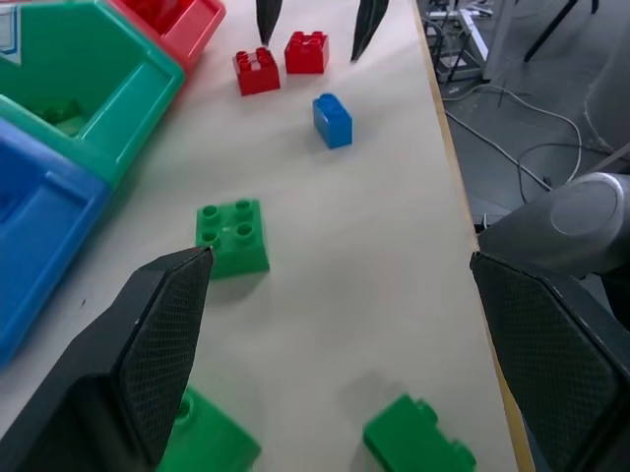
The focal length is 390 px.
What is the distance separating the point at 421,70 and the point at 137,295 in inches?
11.77

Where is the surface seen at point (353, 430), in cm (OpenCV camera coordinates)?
(1.4, 7.0, 13.9)

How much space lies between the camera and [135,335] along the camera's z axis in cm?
6.2

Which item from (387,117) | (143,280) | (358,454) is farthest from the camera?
(387,117)

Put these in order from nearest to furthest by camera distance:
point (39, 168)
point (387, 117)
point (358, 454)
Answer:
1. point (358, 454)
2. point (39, 168)
3. point (387, 117)

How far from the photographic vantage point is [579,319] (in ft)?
0.214

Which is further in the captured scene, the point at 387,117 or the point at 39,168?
the point at 387,117

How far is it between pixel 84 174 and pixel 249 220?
0.278ft

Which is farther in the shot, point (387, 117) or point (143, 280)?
point (387, 117)

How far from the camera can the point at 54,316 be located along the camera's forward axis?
182mm

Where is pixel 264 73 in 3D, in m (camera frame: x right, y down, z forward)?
(-0.038, -0.125, 0.294)

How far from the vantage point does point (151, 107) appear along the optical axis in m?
0.243

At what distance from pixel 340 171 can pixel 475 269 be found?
0.467 ft

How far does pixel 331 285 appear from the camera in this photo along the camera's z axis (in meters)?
0.180

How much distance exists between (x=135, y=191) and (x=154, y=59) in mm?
95

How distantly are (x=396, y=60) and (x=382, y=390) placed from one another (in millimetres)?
271

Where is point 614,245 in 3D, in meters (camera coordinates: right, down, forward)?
(0.249, 0.007, 0.318)

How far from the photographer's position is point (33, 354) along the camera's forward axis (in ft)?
0.555

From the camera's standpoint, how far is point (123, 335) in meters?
0.061

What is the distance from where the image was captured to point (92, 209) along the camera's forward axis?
0.603ft

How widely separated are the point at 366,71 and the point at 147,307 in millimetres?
294

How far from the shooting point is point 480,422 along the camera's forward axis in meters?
0.137
